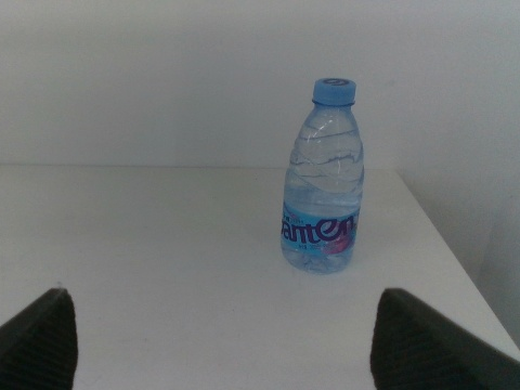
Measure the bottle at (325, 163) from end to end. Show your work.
Physical size ≈ 16.9 cm
Edge pixels: (313, 272), (335, 79)
Size in pixels = √((335 − 313)² + (272 − 79)²) = 194 px
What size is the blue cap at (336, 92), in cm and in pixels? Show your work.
Physical size ≈ 3.1 cm
Edge pixels: (313, 92), (354, 92)
Size in pixels = 354 − 313 = 41 px
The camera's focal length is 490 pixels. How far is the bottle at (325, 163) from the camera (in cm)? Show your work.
Distance from the camera = focal length × physical size / size in pixels = 490 × 16.9 / 194 = 42.7 cm
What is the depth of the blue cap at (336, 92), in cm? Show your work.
Distance from the camera = focal length × physical size / size in pixels = 490 × 3.1 / 41 = 37.0 cm
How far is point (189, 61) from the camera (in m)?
0.588
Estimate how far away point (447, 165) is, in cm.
62.9
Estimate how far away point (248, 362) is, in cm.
35.6
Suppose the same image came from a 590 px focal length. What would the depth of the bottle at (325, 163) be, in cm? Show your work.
Distance from the camera = focal length × physical size / size in pixels = 590 × 16.9 / 194 = 51.4 cm
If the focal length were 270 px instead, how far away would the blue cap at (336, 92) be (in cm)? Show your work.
Distance from the camera = focal length × physical size / size in pixels = 270 × 3.1 / 41 = 20.4 cm
